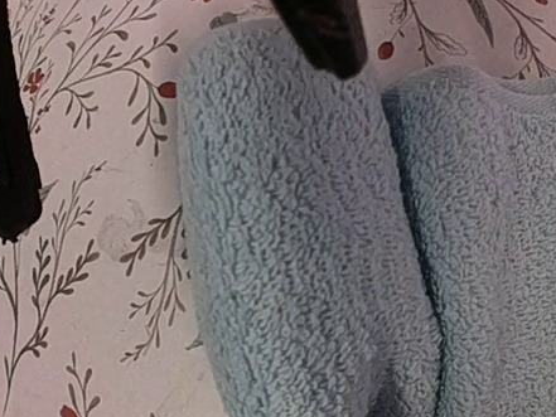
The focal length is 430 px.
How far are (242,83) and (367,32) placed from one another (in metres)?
0.081

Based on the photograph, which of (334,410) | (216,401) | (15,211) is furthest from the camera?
(216,401)

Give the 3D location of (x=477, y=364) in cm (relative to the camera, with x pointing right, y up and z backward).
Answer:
(4.8, -3.7, -9.1)

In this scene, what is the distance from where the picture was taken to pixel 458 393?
3.51 inches

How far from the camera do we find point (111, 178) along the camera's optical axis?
161 millimetres

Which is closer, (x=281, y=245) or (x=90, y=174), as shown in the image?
(x=281, y=245)

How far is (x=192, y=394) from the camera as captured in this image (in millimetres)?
126

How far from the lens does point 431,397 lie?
3.42 inches

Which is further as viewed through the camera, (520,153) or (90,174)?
(90,174)

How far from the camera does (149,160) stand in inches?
6.19

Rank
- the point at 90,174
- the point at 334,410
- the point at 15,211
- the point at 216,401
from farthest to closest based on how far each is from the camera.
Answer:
the point at 90,174
the point at 216,401
the point at 15,211
the point at 334,410

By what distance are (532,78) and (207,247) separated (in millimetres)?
119

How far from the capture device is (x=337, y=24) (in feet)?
0.179

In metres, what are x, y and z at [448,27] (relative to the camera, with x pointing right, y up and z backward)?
(0.060, 0.066, -0.138)

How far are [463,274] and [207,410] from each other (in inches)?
3.40

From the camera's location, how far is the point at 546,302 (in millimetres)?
95

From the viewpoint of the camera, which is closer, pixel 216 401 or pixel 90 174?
pixel 216 401

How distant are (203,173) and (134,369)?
0.280ft

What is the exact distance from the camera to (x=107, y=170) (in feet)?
0.534

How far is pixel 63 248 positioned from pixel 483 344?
15.3 centimetres

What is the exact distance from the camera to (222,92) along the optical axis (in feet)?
0.289

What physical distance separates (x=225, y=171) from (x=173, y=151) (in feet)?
0.253

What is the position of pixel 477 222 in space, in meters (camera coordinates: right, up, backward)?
(0.050, -0.003, -0.100)
